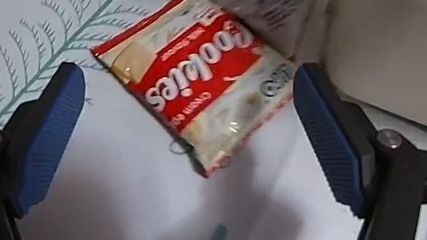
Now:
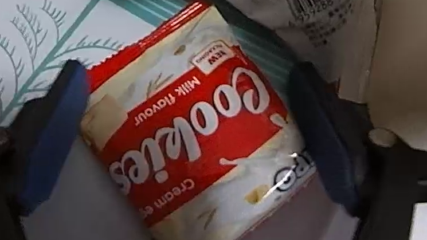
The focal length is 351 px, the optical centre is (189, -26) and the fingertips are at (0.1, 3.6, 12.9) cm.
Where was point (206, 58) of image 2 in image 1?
[205, 15]
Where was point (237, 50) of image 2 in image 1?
[226, 11]
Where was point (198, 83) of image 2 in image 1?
[203, 31]
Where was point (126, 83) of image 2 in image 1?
[151, 34]
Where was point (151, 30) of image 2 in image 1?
[167, 4]
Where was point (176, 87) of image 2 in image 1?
[188, 35]
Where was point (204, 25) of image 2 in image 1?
out of view
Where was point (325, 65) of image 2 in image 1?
[283, 41]
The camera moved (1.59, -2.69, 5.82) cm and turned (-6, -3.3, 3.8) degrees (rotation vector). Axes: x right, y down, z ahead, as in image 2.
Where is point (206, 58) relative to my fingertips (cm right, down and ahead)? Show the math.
Match in image 1: (205, 15)
Lens distortion: small
With the camera's turn undone = (205, 15) rotated by (6, 3.3, -3.8) degrees = (227, -24)
Disparity in y = -24 - 58 = -82 px
Pixels from centre = -24 - (-26) = 2 px
Depth = (focal length × move down - pixels from centre × move ahead) / disparity = (351 × (-2.69) - 2 × 5.82) / (-82) = (-944.19 - 11.64) / (-82) = -955.83 / (-82) = 11.7 cm
Right of the camera = (x - centre x) × depth / focal length = (206 - 189) × 11.7 / 351 = 0.6 cm
Down from the camera = (y - centre y) × depth / focal length = (58 - (-26)) × 11.7 / 351 = 2.8 cm
Offset = (right, down, depth) - fingertips = (0.6, 2.8, 11.7) - (0.1, 3.6, 12.9) = (0.5, -0.8, -1.2) cm
If I closed now, would that point be between the fingertips? maybe
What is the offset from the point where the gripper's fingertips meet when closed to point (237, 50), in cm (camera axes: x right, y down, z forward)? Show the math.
Match in image 1: (226, 11)
Lens distortion: small
With the camera's turn undone = (226, 11) rotated by (6, 3.3, -3.8) degrees = (248, -29)
Disparity in y = -29 - 50 = -79 px
Pixels from centre = -29 - (-26) = -3 px
Depth = (focal length × move down - pixels from centre × move ahead) / disparity = (351 × (-2.69) - (-3) × 5.82) / (-79) = (-944.19 - (-17.46)) / (-79) = -926.73 / (-79) = 11.7 cm
Right of the camera = (x - centre x) × depth / focal length = (237 - 189) × 11.7 / 351 = 1.6 cm
Down from the camera = (y - centre y) × depth / focal length = (50 - (-26)) × 11.7 / 351 = 2.5 cm
Offset = (right, down, depth) - fingertips = (1.6, 2.5, 11.7) - (0.1, 3.6, 12.9) = (1.5, -1.1, -1.2) cm
If I closed now, would that point be between the fingertips? maybe
